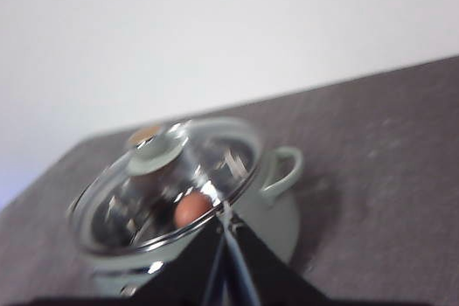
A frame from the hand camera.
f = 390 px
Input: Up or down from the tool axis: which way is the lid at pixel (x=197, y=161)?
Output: down
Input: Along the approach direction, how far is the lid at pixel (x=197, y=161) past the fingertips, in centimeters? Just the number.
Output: 36.8
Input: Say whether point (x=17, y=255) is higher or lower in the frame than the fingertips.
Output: lower
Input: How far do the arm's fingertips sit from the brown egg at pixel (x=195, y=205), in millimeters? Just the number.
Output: 340
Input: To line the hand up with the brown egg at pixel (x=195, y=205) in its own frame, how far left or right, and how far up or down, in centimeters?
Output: 3.6 to the left and 16.2 down
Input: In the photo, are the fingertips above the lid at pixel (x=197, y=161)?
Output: no
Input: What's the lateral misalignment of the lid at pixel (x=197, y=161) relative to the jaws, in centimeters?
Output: 3.8 to the left
